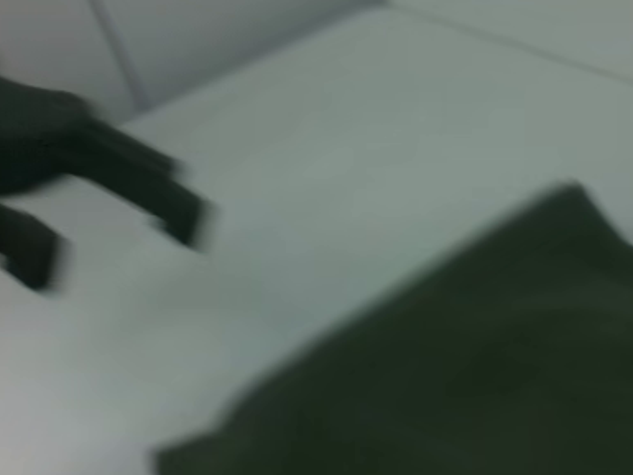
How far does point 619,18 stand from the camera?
689 millimetres

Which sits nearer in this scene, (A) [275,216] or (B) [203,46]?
(A) [275,216]

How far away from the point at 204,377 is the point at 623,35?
0.379 m

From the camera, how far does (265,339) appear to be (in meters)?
0.488

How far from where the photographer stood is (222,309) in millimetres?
525

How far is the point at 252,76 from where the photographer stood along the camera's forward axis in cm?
82.8

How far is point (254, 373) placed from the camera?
1.527ft

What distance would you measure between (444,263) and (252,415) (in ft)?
0.416

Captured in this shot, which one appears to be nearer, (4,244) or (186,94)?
(4,244)

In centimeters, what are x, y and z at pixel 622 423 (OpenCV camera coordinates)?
(11.6, 7.1, 37.1)

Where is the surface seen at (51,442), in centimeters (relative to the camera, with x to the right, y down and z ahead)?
(-12.2, 9.6, 46.9)

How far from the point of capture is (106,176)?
1.359 ft

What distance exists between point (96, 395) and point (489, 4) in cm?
46.6

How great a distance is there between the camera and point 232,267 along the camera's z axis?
0.562m

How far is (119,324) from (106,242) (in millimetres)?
105

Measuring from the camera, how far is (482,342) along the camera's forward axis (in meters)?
0.432

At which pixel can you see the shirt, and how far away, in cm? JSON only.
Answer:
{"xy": [581, 444], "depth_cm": 37.0}

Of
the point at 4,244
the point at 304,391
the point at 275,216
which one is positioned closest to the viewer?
the point at 4,244
